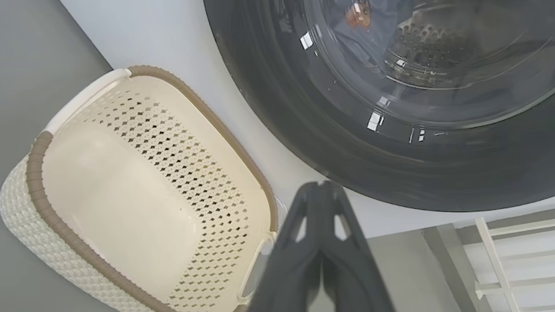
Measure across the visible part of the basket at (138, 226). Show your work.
Physical size ≈ 23.4 cm
Endpoints: (87, 292), (220, 123)
Size in the image = √((220 - 87)² + (292 - 123)²) = 215 px
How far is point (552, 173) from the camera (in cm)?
35.9
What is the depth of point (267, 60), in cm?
38.5
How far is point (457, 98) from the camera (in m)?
0.412
